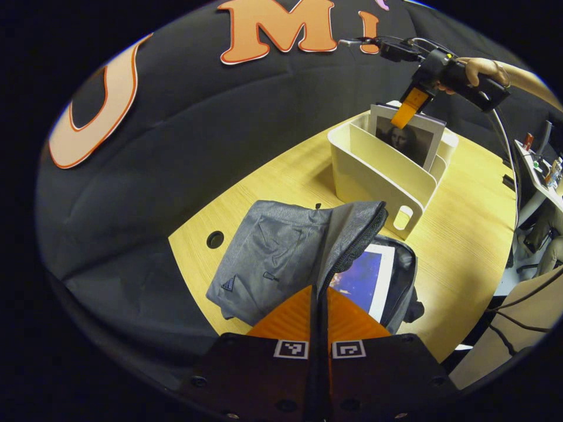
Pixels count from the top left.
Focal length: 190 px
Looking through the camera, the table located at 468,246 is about 26 centimetres away.
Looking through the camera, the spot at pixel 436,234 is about 31 centimetres away.
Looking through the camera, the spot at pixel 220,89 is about 30 centimetres away.
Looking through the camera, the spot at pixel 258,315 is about 30 centimetres away.
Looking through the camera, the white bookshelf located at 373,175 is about 26 centimetres away.
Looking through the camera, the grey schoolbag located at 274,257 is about 36 centimetres away.
